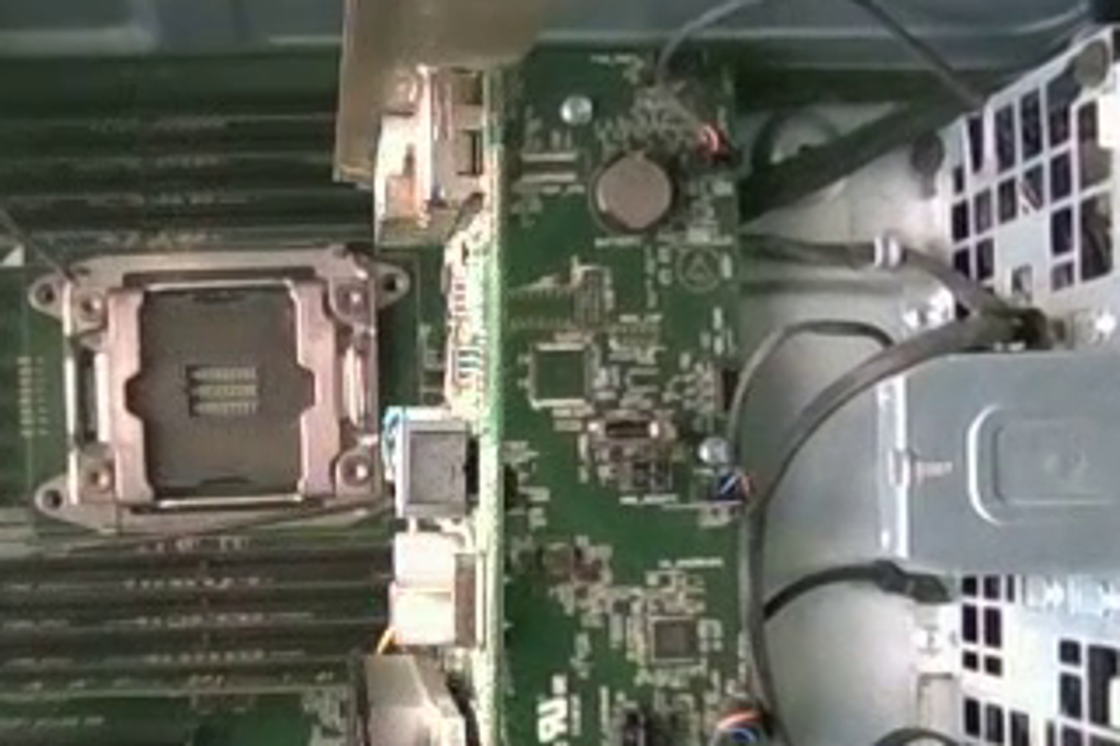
the processor socket @ x=222, y=362 - width (inches):
3.3
